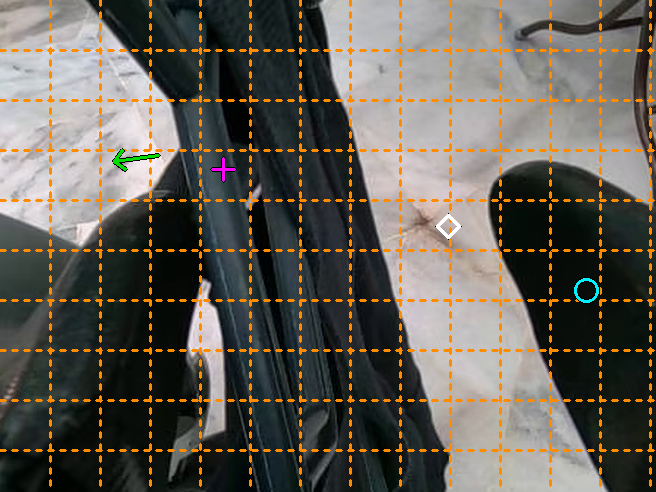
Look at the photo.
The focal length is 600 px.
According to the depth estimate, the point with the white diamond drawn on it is 88.9 centimeters from the camera.
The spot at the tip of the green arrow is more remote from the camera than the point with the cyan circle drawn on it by 96.6 centimeters.
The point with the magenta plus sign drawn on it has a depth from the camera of 8.3 centimeters.
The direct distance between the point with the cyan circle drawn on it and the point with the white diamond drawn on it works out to 82.7 centimeters.
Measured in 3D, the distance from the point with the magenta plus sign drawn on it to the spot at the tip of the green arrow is 103.7 centimeters.
